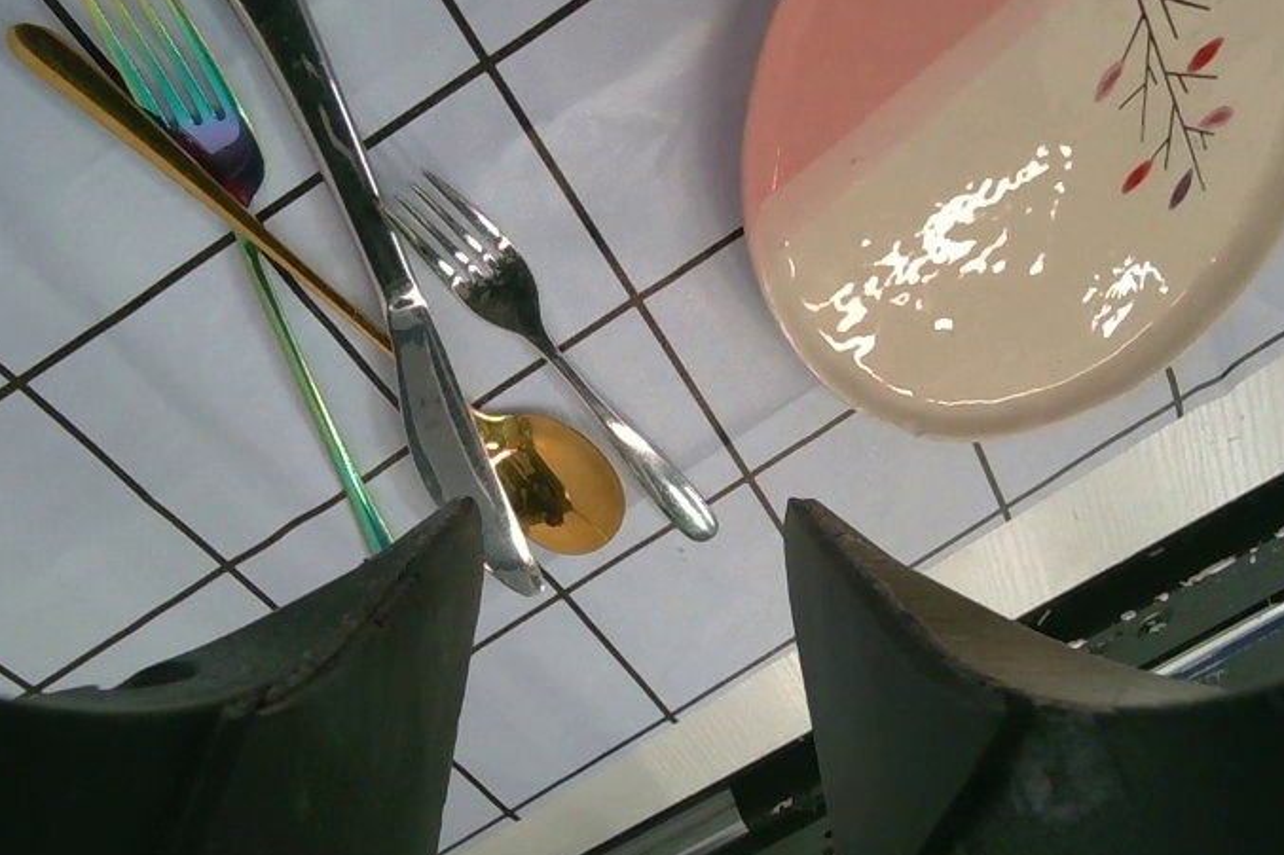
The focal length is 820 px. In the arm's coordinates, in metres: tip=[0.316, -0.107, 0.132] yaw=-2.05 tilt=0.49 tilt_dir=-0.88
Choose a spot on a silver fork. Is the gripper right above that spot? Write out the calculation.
Silver fork: pixel (484, 272)
Going straight down, the gripper lands at: (556, 315)
Offset right in the picture: about -0.022 m
Offset up in the picture: about 0.016 m
Picture right, in the arm's axes = (cos(yaw), sin(yaw)) = (cos(-2.05), sin(-2.05)) = (-0.461, -0.887)
Picture up, in the arm's axes = (-sin(yaw), cos(yaw)) = (0.887, -0.461)
Move = offset right * picture right + offset up * picture up = -0.022 * (-0.461, -0.887) + 0.016 * (0.887, -0.461) = (0.024, 0.012) m
New position = tip + move = (0.316, -0.107) + (0.024, 0.012) = (0.340, -0.095) m
Length of the move = sqrt(0.024^2 + 0.012^2) = 0.027 m
Lined up (within 0.02 m)? 0.027 >= 0.02, so no
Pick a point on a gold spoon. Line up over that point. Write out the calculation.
Gold spoon: pixel (562, 480)
Going straight down, the gripper lands at: (556, 315)
Offset right in the picture: about -0.002 m
Offset up in the picture: about -0.056 m
Picture right, in the arm's axes = (cos(yaw), sin(yaw)) = (cos(-2.05), sin(-2.05)) = (-0.461, -0.887)
Picture up, in the arm's axes = (-sin(yaw), cos(yaw)) = (0.887, -0.461)
Move = offset right * picture right + offset up * picture up = -0.002 * (-0.461, -0.887) + (-0.056) * (0.887, -0.461) = (-0.049, 0.028) m
New position = tip + move = (0.316, -0.107) + (-0.049, 0.028) = (0.267, -0.079) m
Length of the move = sqrt((-0.049)^2 + 0.028^2) = 0.056 m
Lined up already (within 0.02 m)? 0.056 >= 0.02, so no
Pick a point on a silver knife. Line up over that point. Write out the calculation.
Silver knife: pixel (344, 158)
Going straight down, the gripper lands at: (556, 315)
Offset right in the picture: about -0.057 m
Offset up in the picture: about 0.051 m
Picture right, in the arm's axes = (cos(yaw), sin(yaw)) = (cos(-2.05), sin(-2.05)) = (-0.461, -0.887)
Picture up, in the arm's axes = (-sin(yaw), cos(yaw)) = (0.887, -0.461)
Move = offset right * picture right + offset up * picture up = -0.057 * (-0.461, -0.887) + 0.051 * (0.887, -0.461) = (0.072, 0.027) m
New position = tip + move = (0.316, -0.107) + (0.072, 0.027) = (0.388, -0.080) m
Length of the move = sqrt(0.072^2 + 0.027^2) = 0.077 m
Lined up already (within 0.02 m)? 0.077 >= 0.02, so no
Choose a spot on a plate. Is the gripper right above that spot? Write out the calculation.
Plate: pixel (1036, 139)
Going straight down, the gripper lands at: (556, 315)
Offset right in the picture: about 0.155 m
Offset up in the picture: about 0.050 m
Picture right, in the arm's axes = (cos(yaw), sin(yaw)) = (cos(-2.05), sin(-2.05)) = (-0.461, -0.887)
Picture up, in the arm's axes = (-sin(yaw), cos(yaw)) = (0.887, -0.461)
Move = offset right * picture right + offset up * picture up = 0.155 * (-0.461, -0.887) + 0.050 * (0.887, -0.461) = (-0.027, -0.161) m
New position = tip + move = (0.316, -0.107) + (-0.027, -0.161) = (0.289, -0.268) m
Length of the move = sqrt((-0.027)^2 + (-0.161)^2) = 0.163 m
Lined up (within 0.02 m)? 0.163 >= 0.02, so no
